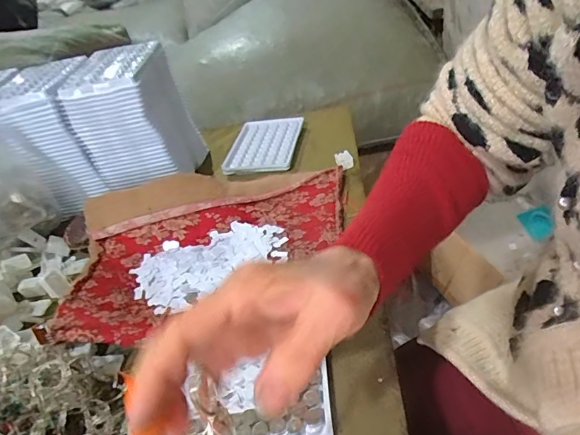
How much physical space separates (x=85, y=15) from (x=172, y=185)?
1484 millimetres

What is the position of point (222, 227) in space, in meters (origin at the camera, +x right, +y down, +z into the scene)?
(-0.071, 0.012, 0.459)

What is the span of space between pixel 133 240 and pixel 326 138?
0.296 metres

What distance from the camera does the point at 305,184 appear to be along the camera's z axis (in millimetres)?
498

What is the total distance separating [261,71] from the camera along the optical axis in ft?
4.608

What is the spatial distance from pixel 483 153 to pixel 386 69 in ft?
3.916

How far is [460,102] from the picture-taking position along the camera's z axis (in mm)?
318

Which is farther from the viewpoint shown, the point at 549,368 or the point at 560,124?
the point at 560,124

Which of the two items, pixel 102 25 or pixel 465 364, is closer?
pixel 465 364

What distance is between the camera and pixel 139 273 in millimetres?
432

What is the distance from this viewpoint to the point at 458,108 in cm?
32.1

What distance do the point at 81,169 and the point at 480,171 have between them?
422 millimetres

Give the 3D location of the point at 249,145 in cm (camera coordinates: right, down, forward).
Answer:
(-5.5, -10.1, 60.5)

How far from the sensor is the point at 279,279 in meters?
0.204

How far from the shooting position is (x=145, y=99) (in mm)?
473

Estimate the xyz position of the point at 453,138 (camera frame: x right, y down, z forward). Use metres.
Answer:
(0.131, -0.063, 0.332)

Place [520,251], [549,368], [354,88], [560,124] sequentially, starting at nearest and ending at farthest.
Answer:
[549,368] → [560,124] → [520,251] → [354,88]

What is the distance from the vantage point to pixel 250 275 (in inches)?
8.23

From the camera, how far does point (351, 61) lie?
1.460 metres

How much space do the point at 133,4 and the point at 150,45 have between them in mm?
1733

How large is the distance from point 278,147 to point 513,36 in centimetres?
35.9

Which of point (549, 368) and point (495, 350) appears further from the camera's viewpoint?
point (495, 350)

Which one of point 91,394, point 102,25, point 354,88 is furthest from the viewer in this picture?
point 102,25
